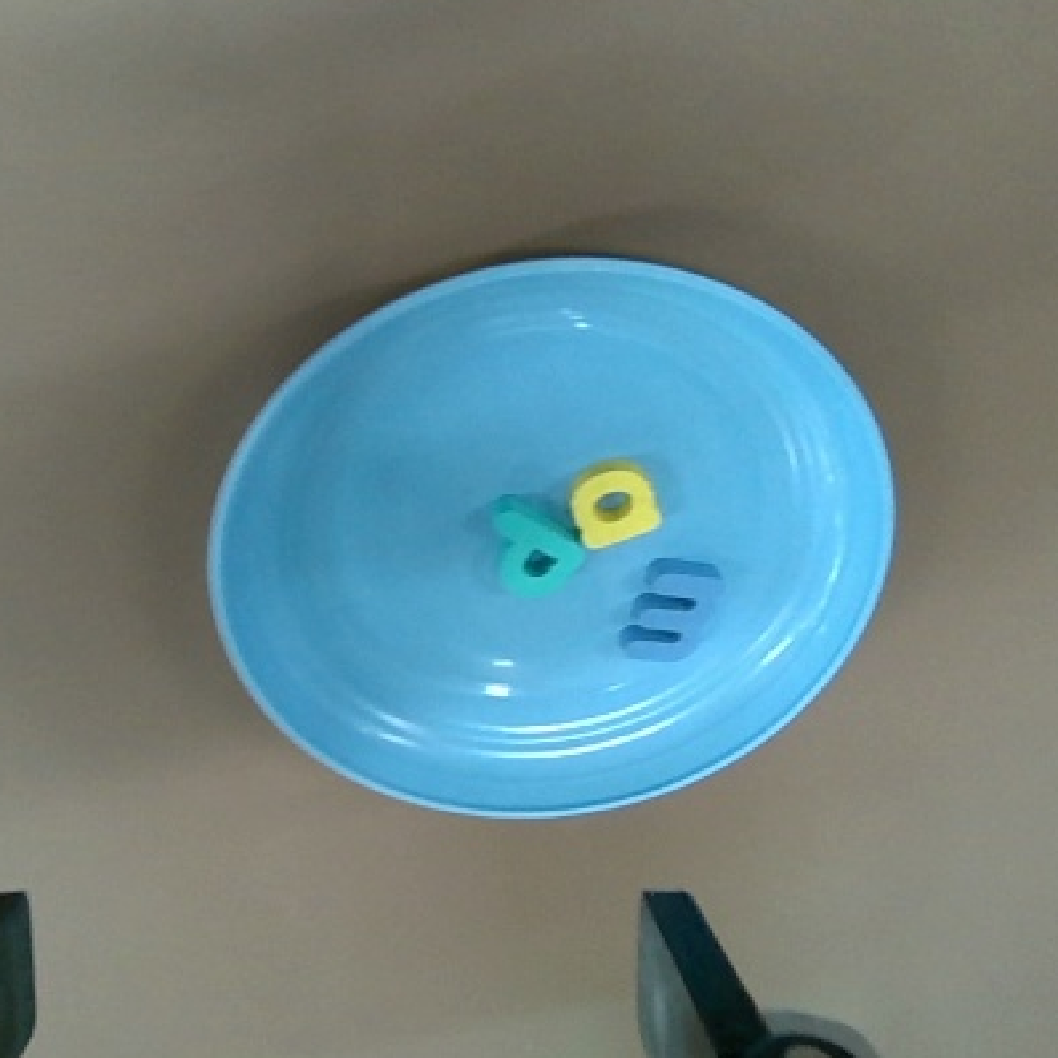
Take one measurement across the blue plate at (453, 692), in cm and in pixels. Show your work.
True size ≈ 19.6 cm
Edges: (211, 536), (891, 536)
Size in pixels = 891 - 211 = 680 px
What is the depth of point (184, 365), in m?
0.29
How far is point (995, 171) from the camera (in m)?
0.27
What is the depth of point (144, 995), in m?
0.43
